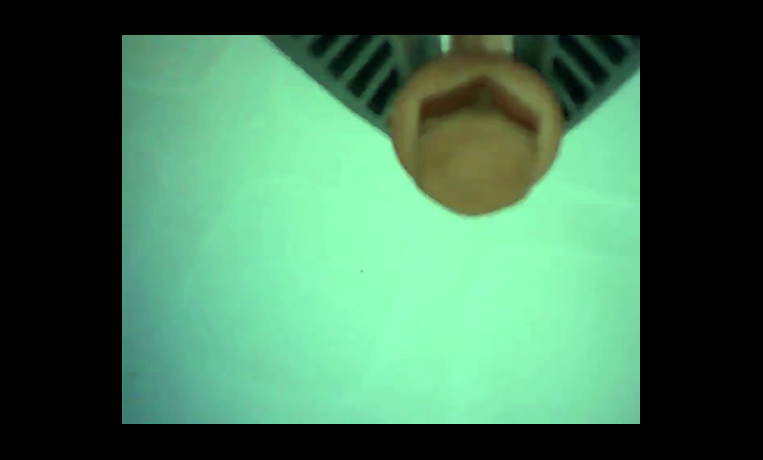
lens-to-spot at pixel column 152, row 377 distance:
25 cm.
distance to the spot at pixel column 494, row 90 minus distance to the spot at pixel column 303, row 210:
-15 cm.
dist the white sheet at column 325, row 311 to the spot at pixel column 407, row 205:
9 cm.
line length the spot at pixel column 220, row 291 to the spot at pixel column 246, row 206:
6 cm.
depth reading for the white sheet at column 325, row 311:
23 cm.
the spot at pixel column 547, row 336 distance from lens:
24 cm.
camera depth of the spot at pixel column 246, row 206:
21 cm.
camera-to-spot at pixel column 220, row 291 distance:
23 cm.
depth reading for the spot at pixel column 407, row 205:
21 cm.
